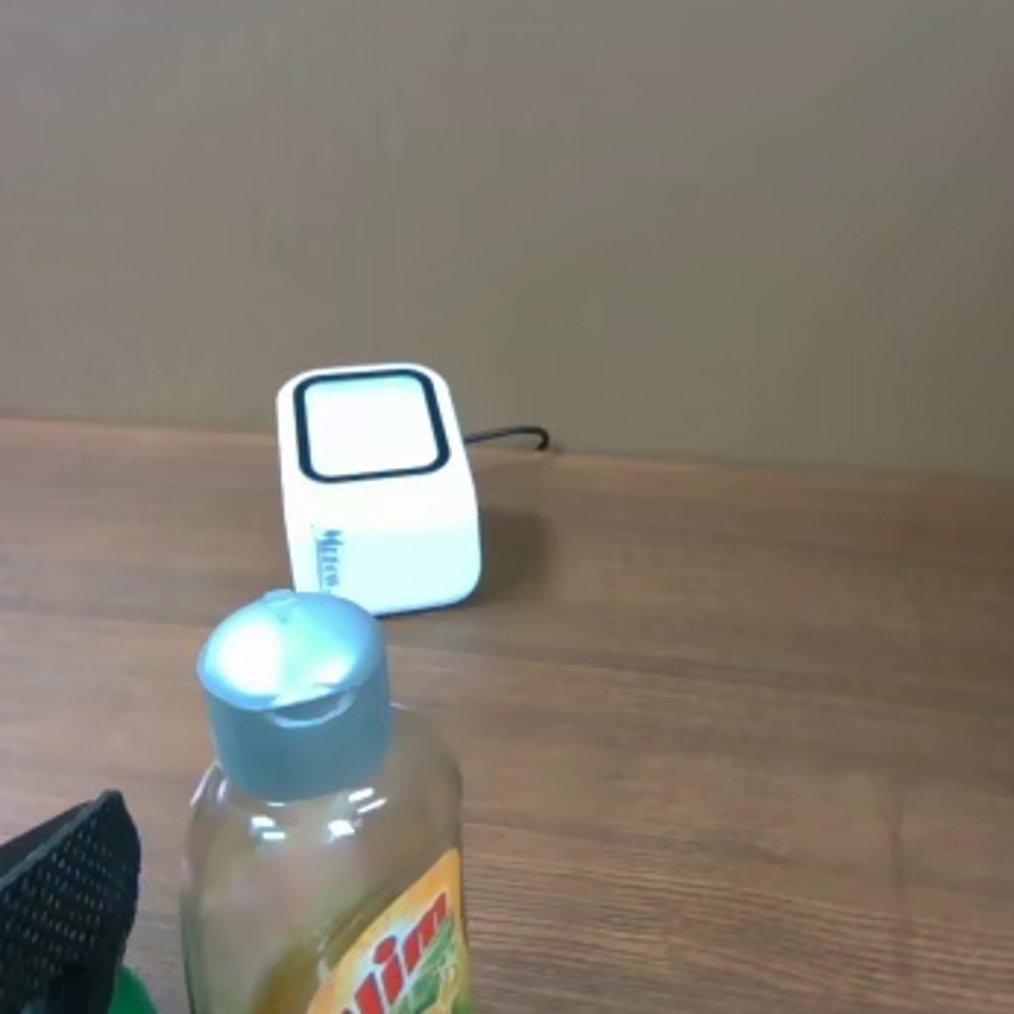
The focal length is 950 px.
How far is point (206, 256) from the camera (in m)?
0.612
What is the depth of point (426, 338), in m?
0.615
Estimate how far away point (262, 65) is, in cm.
55.3
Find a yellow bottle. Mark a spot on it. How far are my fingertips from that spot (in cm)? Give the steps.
Where the fingertips would meet: at (592, 851), depth ≈ 9.5 cm
Yellow bottle: at (320, 889), depth ≈ 16.3 cm
Ahead = object depth − fingertip depth = 16.3 − 9.5 = 6.8 cm
Right of the fingertips ≈ -4.7 cm
Down from the fingertips ≈ 3.2 cm
Total distance = √(ahead² + right² + down²) = √(6.8² + (-4.7)² + 3.2²) = 8.9 cm
